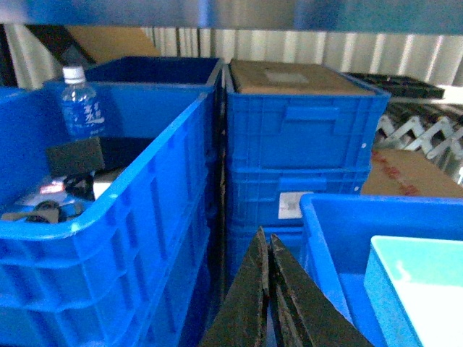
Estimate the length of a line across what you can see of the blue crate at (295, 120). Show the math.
Physical size ≈ 30.7 cm
Edges: (227, 116), (375, 126)
Size in the image = √((375 − 227)² + (126 − 116)²) = 148 px
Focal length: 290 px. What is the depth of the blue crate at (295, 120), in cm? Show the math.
Depth = focal length × physical size / size in the image = 290 × 30.7 / 148 = 60.2 cm
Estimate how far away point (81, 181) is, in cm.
52.2
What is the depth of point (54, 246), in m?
0.20
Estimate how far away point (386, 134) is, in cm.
107.7
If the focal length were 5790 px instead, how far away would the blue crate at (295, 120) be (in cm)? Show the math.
Depth = focal length × physical size / size in the image = 5790 × 30.7 / 148 = 1201.0 cm
